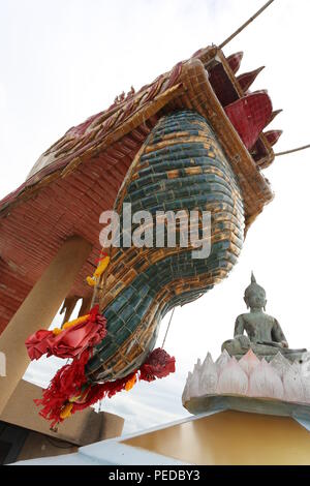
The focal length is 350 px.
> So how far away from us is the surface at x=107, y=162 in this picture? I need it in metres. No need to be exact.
3.7 m
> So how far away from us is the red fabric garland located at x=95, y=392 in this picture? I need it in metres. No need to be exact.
2.6 m
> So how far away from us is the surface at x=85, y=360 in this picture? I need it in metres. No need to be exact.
2.4 m
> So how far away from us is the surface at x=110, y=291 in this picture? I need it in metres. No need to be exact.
2.5 m
